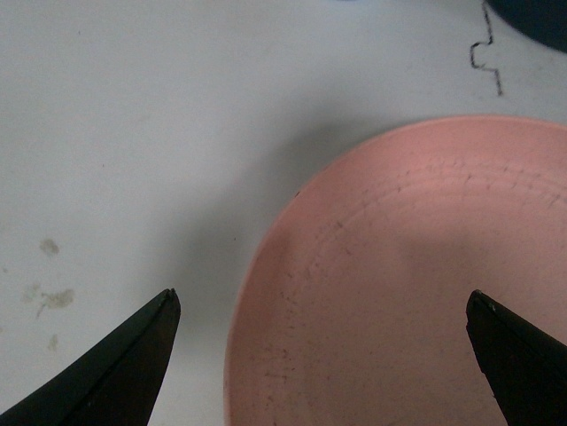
Straight-line distance, the pink plate at x=416, y=285 to pixel x=15, y=391: 20 cm.
The distance between the camera and pixel x=55, y=114 comes out to 23 cm.
The distance between the lens and the pink plate at x=416, y=285 is 17 cm.
